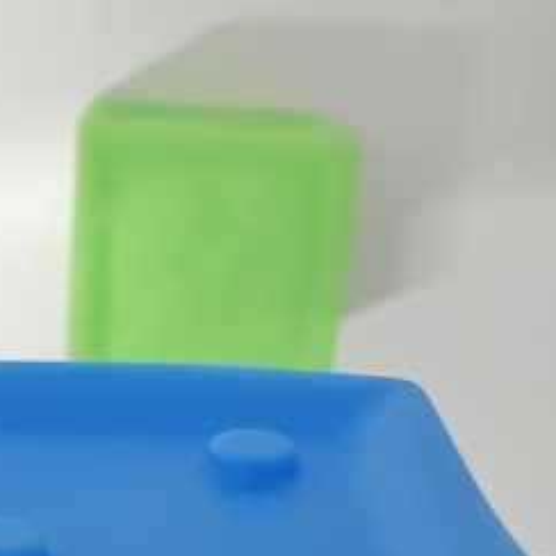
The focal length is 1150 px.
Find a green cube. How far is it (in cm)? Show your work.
Position in the image: (213, 210)
Edge pixels: (77, 228), (350, 242)
Size in the image = √((350 - 77)² + (242 - 228)²) = 273 px
Physical size ≈ 5.3 cm
Depth = focal length × physical size / size in the image = 1150 × 5.3 / 273 = 22.3 cm
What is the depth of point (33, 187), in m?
0.27
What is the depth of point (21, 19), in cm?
25.8
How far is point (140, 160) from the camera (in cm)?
21.9
